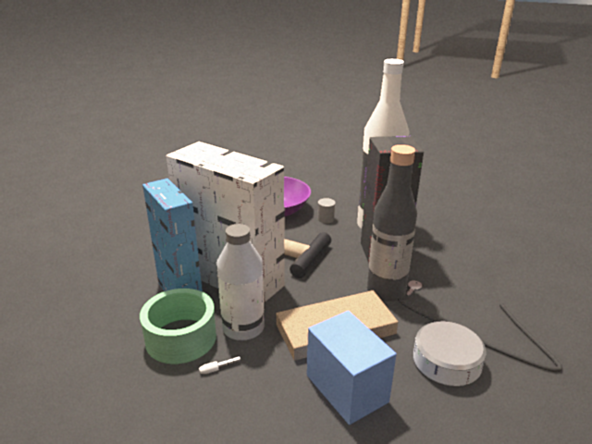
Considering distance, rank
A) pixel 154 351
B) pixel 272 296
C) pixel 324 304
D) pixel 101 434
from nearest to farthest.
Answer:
pixel 101 434, pixel 154 351, pixel 324 304, pixel 272 296

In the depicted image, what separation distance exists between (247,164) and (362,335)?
0.277 metres

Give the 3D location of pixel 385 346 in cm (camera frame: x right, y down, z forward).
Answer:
(9.9, 13.9, 55.4)

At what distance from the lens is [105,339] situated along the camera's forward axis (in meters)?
0.673

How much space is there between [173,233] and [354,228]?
0.390 meters

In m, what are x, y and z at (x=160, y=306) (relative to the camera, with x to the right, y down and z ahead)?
(-0.185, 0.115, 0.679)

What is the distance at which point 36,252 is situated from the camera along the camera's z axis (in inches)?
33.69

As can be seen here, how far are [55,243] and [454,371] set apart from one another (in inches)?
27.22

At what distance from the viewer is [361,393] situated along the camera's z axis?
54.1 centimetres

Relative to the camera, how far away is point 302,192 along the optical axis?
3.290 feet

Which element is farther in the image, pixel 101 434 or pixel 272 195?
pixel 272 195

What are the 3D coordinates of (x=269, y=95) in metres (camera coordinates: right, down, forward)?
(-0.090, -0.433, 1.707)

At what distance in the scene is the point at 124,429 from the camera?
0.549m

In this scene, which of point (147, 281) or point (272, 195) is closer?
point (272, 195)

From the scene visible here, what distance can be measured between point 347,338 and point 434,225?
449 mm

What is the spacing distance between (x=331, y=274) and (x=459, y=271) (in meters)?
0.210

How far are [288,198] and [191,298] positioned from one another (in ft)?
1.273

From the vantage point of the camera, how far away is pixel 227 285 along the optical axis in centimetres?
63.1

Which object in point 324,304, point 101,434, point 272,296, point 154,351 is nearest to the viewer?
point 101,434

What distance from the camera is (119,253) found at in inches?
33.56

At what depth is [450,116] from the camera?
5.006ft

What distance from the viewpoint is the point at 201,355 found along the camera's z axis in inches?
25.41
